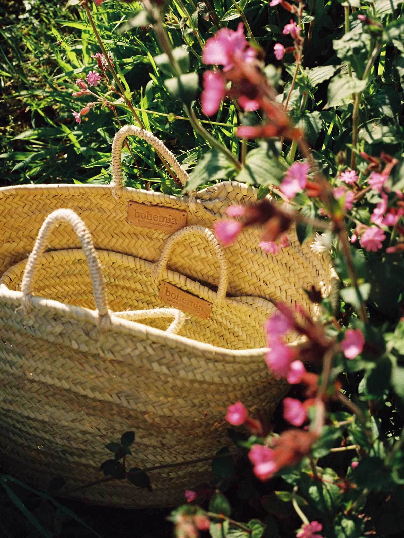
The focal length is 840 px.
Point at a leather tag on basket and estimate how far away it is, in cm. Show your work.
Pixel: (156, 217)
Opposite edges: (128, 212), (186, 222)
Size in pixels = √((186 − 128)² + (222 − 212)²) = 59 px
Actual size ≈ 8.1 cm
Depth = focal length × actual size / size in pixels = 840 × 8.1 / 59 = 115.3 cm
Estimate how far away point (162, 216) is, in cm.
115.3
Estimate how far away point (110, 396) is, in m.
0.923
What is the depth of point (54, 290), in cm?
121.9
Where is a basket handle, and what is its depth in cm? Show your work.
Pixel: (87, 250)
Opposite edges: (43, 221), (105, 322)
Size in pixels = √((105 − 43)² + (322 − 221)²) = 119 px
Actual size ≈ 12.5 cm
Depth = focal length × actual size / size in pixels = 840 × 12.5 / 119 = 88.2 cm
